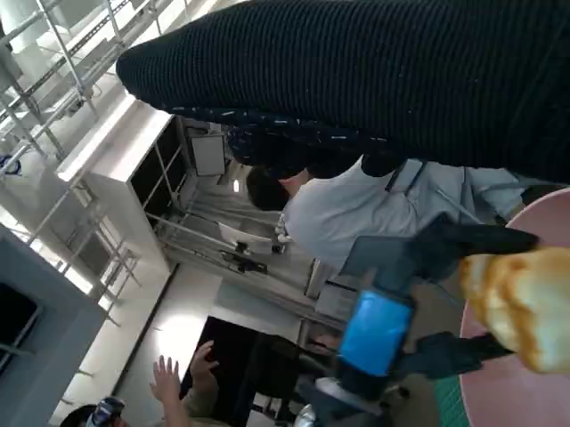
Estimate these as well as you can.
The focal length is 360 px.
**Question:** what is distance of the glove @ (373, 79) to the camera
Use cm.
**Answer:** around 11.6 centimeters

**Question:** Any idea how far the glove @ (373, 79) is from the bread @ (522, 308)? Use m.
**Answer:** around 0.141 meters

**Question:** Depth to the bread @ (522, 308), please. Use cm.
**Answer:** around 17.7 centimeters

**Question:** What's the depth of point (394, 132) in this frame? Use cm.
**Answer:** around 12.1 centimeters

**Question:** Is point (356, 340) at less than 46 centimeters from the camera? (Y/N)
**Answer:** Y

